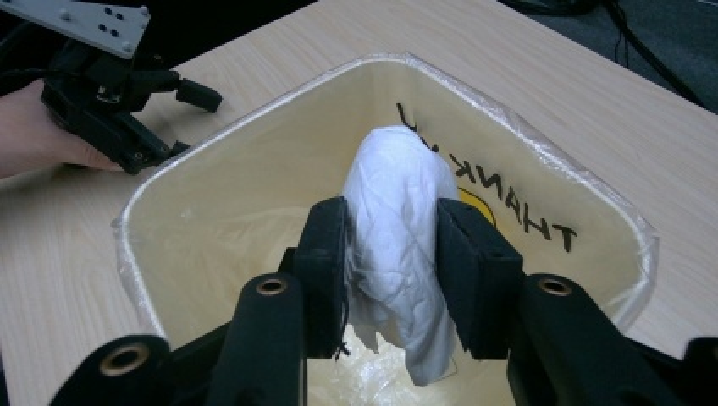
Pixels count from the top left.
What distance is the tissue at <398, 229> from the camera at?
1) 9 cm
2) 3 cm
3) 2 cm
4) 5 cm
1)
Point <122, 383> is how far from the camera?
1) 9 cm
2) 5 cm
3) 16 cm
2)
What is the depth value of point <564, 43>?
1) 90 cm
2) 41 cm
2)
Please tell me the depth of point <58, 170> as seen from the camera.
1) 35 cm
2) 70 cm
1)
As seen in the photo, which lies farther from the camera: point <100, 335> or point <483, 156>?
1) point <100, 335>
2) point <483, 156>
1)
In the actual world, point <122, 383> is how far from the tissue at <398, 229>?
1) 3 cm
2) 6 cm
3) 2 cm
2)
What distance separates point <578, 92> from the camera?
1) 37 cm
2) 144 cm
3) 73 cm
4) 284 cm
1)
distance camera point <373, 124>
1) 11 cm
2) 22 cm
2)
